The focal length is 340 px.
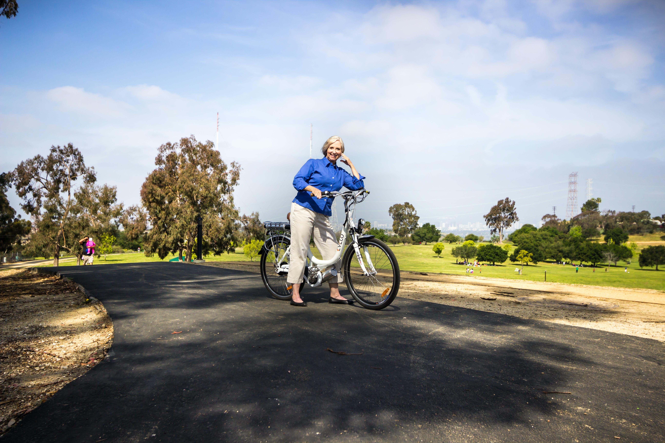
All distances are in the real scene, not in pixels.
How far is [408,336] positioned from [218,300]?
253cm

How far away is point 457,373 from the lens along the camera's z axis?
2062 millimetres

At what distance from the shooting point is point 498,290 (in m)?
5.97

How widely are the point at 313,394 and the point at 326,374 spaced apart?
254 mm

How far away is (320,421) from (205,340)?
1483 millimetres

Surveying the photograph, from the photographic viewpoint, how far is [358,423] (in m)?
1.52

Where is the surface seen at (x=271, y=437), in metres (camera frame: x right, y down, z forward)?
(-0.26, 0.91, 1.42)

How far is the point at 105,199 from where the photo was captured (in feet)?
134

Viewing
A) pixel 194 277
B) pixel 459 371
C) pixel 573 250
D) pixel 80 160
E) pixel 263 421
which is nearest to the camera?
pixel 263 421

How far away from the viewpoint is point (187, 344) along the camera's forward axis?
8.52 feet

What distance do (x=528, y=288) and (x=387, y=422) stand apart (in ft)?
20.7

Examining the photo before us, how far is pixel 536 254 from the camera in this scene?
75500mm

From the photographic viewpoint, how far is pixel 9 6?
7.91m

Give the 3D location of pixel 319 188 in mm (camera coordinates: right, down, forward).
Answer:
(-146, -389, 3943)

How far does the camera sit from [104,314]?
11.8 feet

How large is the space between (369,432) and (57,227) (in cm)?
4878

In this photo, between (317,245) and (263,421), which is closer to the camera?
(263,421)

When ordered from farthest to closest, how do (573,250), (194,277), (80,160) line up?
(573,250) → (80,160) → (194,277)

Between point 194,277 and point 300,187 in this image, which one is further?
point 194,277

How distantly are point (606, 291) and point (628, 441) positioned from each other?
6.62 m

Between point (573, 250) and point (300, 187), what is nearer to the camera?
point (300, 187)

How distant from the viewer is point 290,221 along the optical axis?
13.2ft

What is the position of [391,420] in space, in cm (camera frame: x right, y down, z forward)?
(27, 92, 155)
